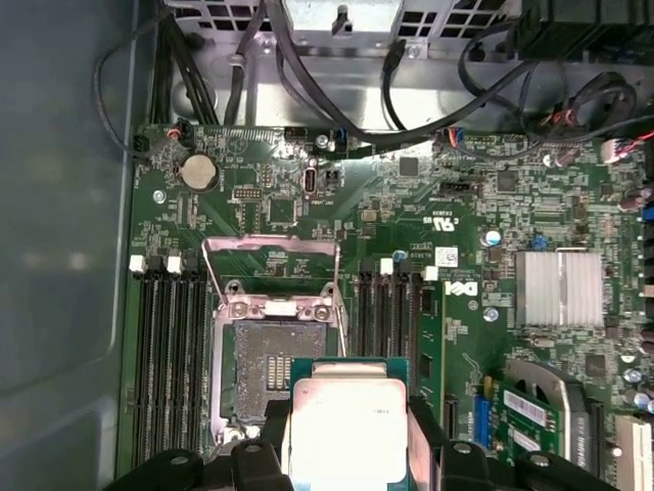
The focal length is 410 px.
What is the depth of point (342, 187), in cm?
23.8
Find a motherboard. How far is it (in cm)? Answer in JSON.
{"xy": [496, 273], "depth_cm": 23.4}
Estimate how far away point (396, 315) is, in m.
0.228
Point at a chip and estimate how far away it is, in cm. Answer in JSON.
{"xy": [407, 163], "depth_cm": 23.9}
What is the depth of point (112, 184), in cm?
21.9
